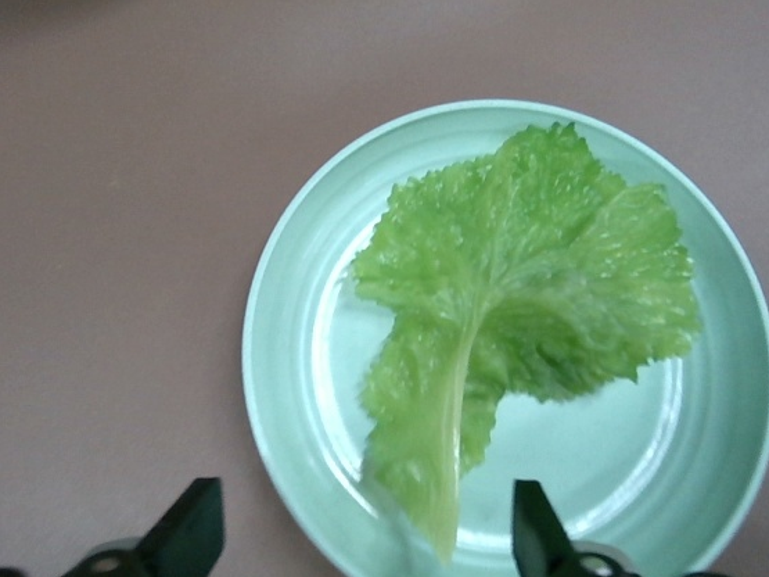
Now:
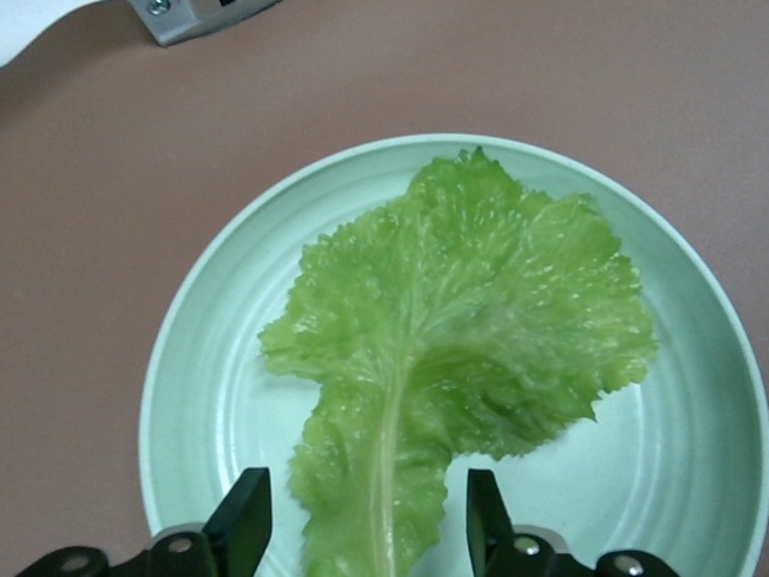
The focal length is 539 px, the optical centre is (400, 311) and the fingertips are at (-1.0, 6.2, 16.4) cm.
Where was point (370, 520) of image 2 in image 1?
[441, 435]
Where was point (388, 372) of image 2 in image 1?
[466, 313]
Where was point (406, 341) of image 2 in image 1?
[485, 289]
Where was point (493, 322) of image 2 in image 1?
[569, 285]
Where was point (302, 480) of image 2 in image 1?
[374, 394]
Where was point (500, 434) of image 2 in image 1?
[547, 382]
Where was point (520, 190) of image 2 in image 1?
[598, 169]
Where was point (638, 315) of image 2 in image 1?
[685, 300]
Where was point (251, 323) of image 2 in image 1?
[338, 248]
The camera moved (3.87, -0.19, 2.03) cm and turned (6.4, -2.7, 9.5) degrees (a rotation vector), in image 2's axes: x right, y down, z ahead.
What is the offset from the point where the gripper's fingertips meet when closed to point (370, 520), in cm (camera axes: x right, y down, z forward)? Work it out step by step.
Match in image 1: (441, 435)
Lens distortion: small
Corrected for the turn = (441, 435) rotated by (-6.4, 2.7, -9.5) degrees = (494, 490)
Parallax in x = 494 - 370 = 124 px
Pixels from centre = 494 - 400 = 94 px
Depth = (focal length × move right - pixels from centre × move ahead) / parallax = (539 × 3.87 - 94 × 2.03) / 124 = (2085.93 - 190.82) / 124 = 1895.11 / 124 = 15.3 cm
Right of the camera = (x - centre x) × depth / focal length = (370 - 400) × 15.3 / 539 = -0.9 cm
Down from the camera = (y - centre y) × depth / focal length = (520 - 311) × 15.3 / 539 = 5.9 cm
Offset = (right, down, depth) - fingertips = (-0.9, 5.9, 15.3) - (-1.0, 6.2, 16.4) = (0.1, -0.3, -1.1) cm
Is that point where the fingertips would close? yes
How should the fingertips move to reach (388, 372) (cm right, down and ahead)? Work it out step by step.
Match in image 1: (466, 313)
Lens distortion: small
Corrected for the turn = (466, 313) rotated by (-6.4, 2.7, -9.5) degrees = (497, 360)
Parallax in x = 497 - 388 = 109 px
Pixels from centre = 497 - 400 = 97 px
Depth = (focal length × move right - pixels from centre × move ahead) / parallax = (539 × 3.87 - 97 × 2.03) / 109 = (2085.93 - 196.91) / 109 = 1889.02 / 109 = 17.3 cm
Right of the camera = (x - centre x) × depth / focal length = (388 - 400) × 17.3 / 539 = -0.4 cm
Down from the camera = (y - centre y) × depth / focal length = (372 - 311) × 17.3 / 539 = 2.0 cm
Offset = (right, down, depth) - fingertips = (-0.4, 2.0, 17.3) - (-1.0, 6.2, 16.4) = (0.6, -4.2, 0.9) cm
Is that point where the fingertips would close? no
